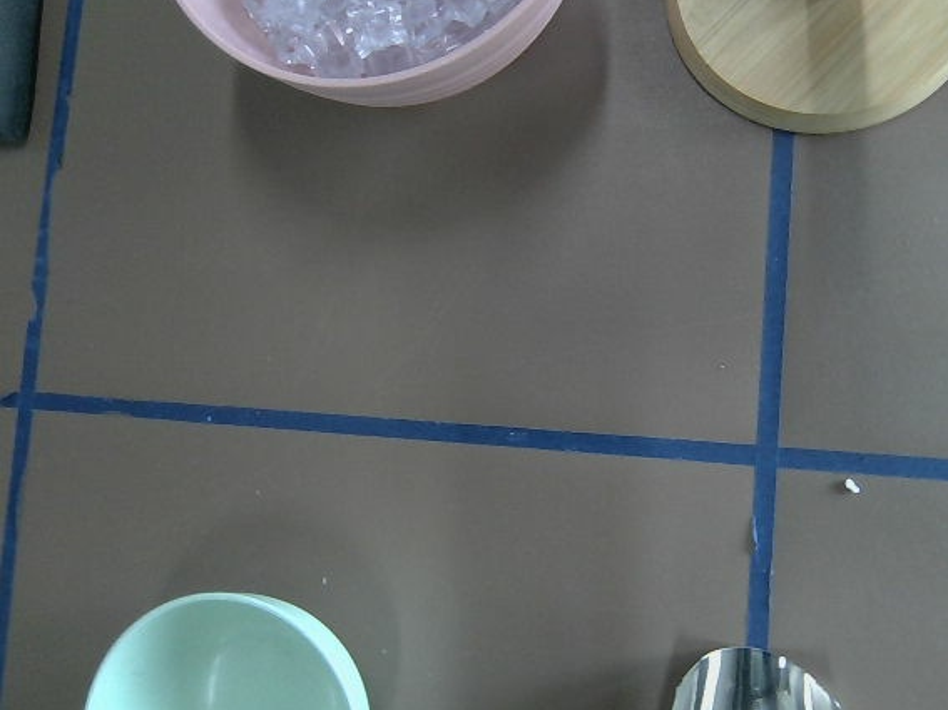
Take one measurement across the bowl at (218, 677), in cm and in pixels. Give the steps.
Real span ≈ 12.1 cm
Edge pixels: (94, 680), (361, 680)
Apparent span = 361 - 94 = 267 px
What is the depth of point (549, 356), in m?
0.39
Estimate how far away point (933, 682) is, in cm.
34.8
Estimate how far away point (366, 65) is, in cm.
36.6
